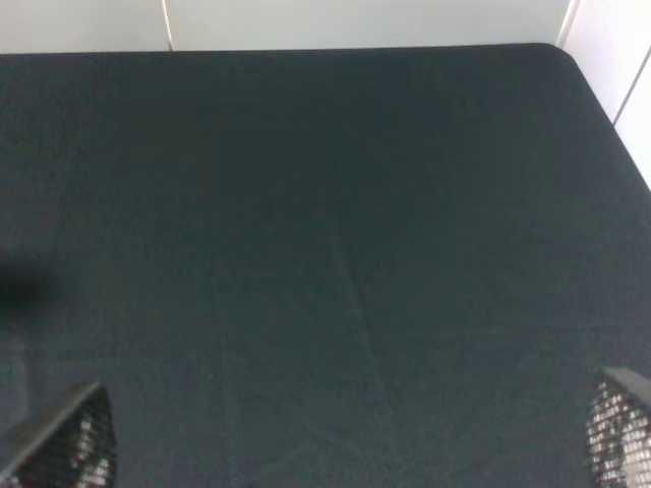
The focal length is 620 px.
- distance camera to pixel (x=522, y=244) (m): 0.48
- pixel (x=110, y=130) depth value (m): 0.54
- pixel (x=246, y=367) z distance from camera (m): 0.40
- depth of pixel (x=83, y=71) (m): 0.59
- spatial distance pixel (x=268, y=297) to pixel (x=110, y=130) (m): 0.23
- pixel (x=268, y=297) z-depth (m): 0.44
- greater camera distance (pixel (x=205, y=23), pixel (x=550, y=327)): pixel (x=205, y=23)
